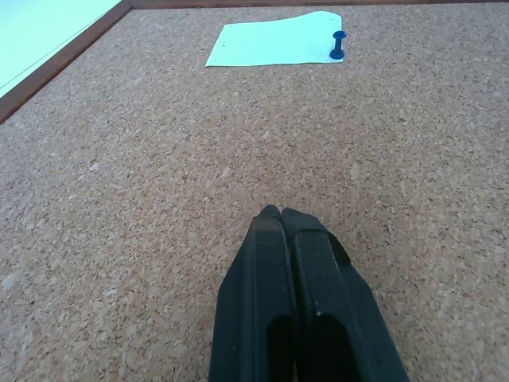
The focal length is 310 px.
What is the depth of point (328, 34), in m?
0.181
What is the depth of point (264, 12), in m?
0.212
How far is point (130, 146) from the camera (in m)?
0.143
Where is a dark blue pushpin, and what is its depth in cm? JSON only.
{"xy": [339, 44], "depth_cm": 16.0}
